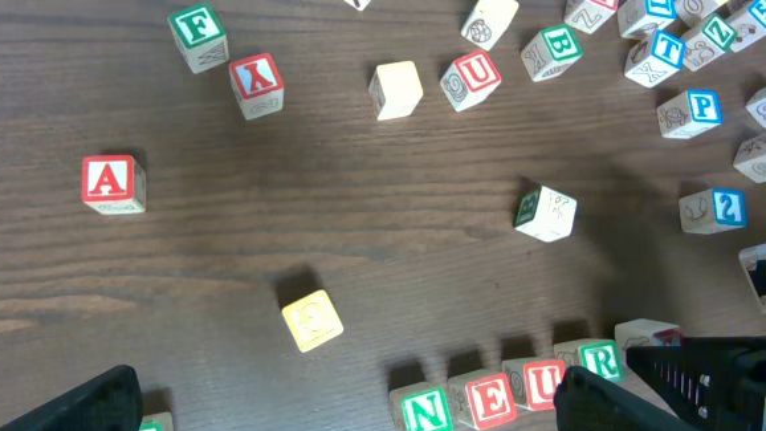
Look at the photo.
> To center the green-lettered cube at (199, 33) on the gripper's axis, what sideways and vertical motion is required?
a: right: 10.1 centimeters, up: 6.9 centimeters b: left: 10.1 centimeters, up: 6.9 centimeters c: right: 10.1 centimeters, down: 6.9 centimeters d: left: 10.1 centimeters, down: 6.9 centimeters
b
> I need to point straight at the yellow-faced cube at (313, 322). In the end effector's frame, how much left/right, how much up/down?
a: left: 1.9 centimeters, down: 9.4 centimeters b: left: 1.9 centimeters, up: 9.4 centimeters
a
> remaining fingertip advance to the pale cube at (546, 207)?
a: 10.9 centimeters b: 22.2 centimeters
b
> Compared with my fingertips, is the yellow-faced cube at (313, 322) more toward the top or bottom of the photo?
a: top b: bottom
a
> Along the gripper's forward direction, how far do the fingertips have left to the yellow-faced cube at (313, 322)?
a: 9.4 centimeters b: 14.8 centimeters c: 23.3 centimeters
b
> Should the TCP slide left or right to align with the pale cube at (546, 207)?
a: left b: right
b
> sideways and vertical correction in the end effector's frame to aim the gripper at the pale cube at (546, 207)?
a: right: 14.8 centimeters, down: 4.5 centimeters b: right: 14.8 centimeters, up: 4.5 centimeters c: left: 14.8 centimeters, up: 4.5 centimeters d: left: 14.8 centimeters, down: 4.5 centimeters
a
